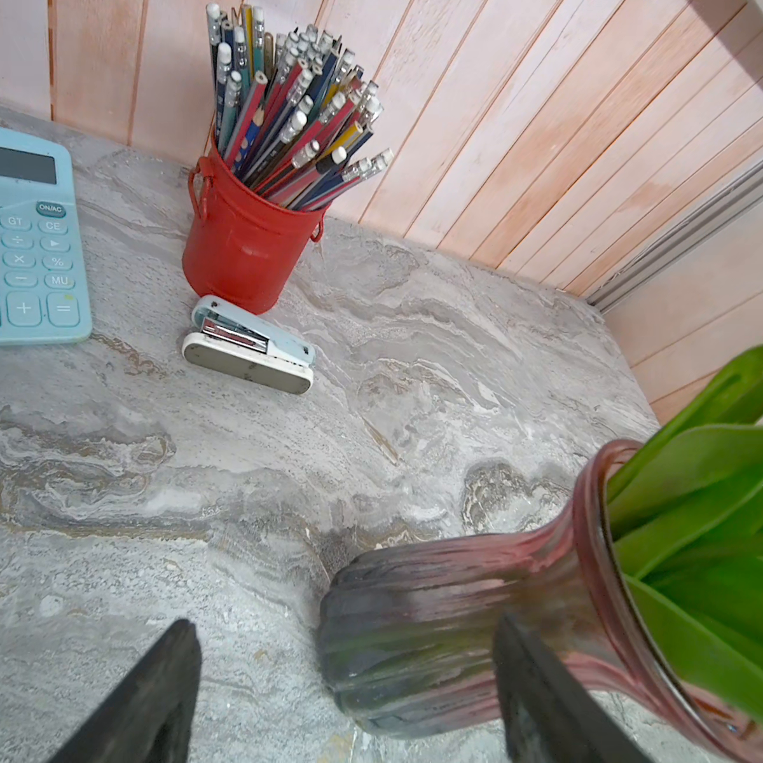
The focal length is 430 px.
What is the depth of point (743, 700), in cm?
10.0
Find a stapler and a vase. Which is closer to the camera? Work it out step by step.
Stapler: pixel (237, 345), depth ≈ 32.5 cm
Vase: pixel (415, 605), depth ≈ 21.6 cm
Depths: 21.6 < 32.5
Closer: vase
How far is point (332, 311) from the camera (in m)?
0.433
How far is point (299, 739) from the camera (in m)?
0.252
